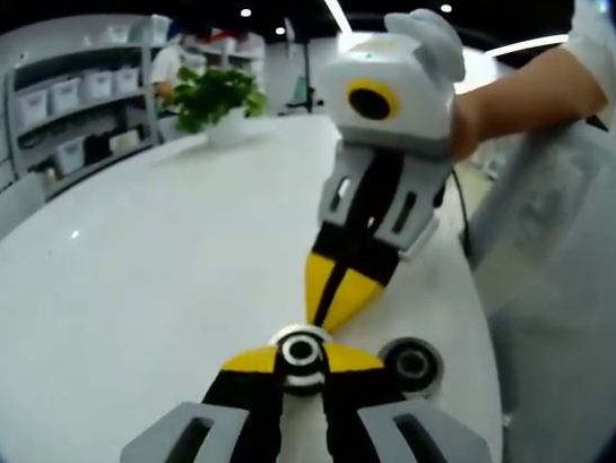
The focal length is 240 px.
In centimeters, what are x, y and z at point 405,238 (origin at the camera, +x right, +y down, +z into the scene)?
(5.4, 0.4, 12.5)

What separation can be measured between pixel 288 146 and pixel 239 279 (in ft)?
1.793

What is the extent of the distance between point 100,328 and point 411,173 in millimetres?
268

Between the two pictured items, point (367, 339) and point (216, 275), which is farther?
point (216, 275)

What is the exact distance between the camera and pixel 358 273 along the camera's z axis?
0.132m

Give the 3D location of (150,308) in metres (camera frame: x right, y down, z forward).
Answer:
(-0.132, 0.065, 0.165)

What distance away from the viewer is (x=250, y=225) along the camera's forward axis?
279mm

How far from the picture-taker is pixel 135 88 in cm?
147.1

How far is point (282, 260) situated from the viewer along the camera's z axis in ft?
0.726

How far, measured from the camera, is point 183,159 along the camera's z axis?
0.647 meters

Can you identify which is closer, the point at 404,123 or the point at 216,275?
the point at 404,123

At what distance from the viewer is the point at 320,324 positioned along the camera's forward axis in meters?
0.142

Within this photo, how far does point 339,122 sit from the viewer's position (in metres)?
0.137

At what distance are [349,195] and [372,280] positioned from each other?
2.16 inches

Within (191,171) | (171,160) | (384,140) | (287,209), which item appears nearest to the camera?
(384,140)

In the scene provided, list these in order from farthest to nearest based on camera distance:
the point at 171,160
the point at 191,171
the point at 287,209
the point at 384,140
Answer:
the point at 171,160 → the point at 191,171 → the point at 287,209 → the point at 384,140

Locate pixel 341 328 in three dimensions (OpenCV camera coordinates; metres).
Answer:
(0.024, 0.067, 0.156)

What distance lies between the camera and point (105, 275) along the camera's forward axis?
19.6 cm

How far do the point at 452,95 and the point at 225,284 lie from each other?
21.6 centimetres

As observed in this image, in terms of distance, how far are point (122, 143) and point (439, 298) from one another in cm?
256.9

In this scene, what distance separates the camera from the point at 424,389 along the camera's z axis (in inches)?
3.74

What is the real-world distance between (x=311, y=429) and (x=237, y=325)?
0.090m

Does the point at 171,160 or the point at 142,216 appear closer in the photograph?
the point at 142,216
